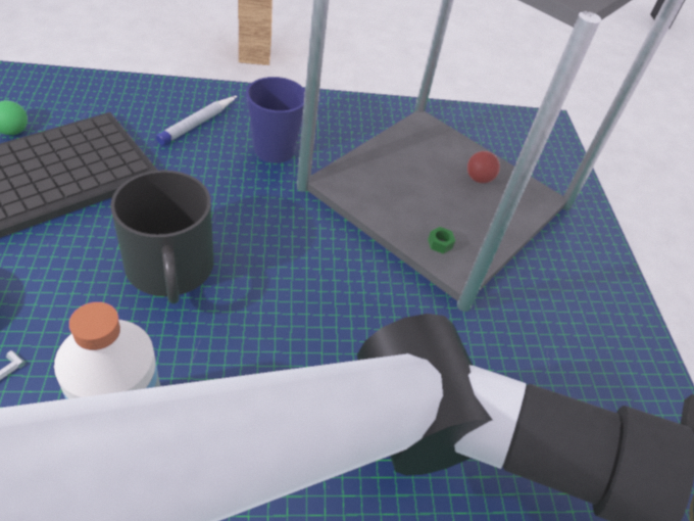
Question: At what distance from the camera does the nut at 443,236 appear, in cm? Round it.
Answer: The distance between the camera and the nut at 443,236 comes out to 70 centimetres.

Question: If you stretched a string from the ball at 483,167 straight to the nut at 443,236, how long would it be, in cm? Round it.
Answer: Measured point to point, the ball at 483,167 and the nut at 443,236 are 11 centimetres apart.

Question: Depth to pixel 438,454, please. (in cm) Round it.
Answer: The camera sees pixel 438,454 at a depth of 47 centimetres.

Question: Which is farther from the spot the photo was taken from, the mug at 161,215 or the hex key at 3,372?
Answer: Of the mug at 161,215 and the hex key at 3,372, the more distant from the viewpoint is the mug.

Question: dist the mug at 161,215 to the hex key at 3,372, in cm? Round it.
Answer: The real-world distance between the mug at 161,215 and the hex key at 3,372 is approximately 21 centimetres.

